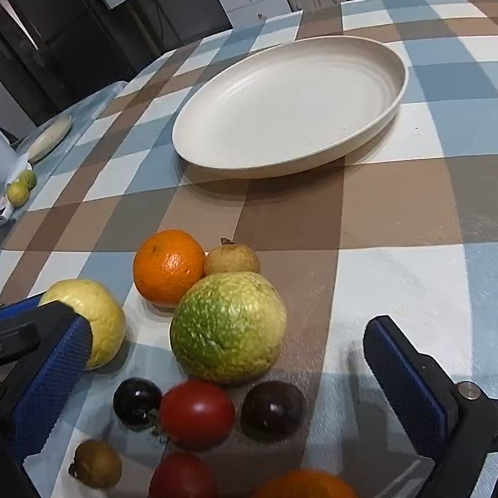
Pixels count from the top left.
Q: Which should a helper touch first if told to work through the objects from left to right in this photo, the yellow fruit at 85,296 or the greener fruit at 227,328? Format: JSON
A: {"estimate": "the yellow fruit"}
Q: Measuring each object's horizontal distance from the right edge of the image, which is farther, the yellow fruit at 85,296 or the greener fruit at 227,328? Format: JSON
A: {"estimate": "the yellow fruit"}
